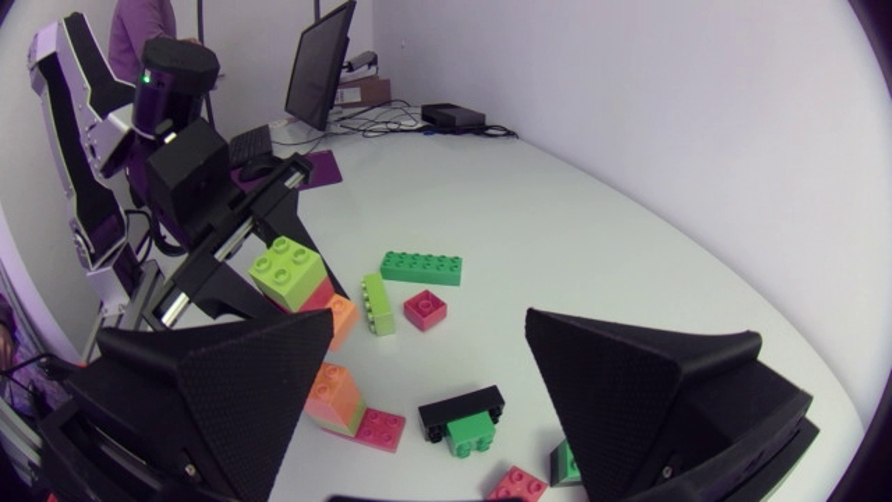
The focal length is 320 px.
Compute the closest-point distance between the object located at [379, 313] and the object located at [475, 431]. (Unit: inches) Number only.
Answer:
4.8
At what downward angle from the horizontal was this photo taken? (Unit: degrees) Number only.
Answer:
36
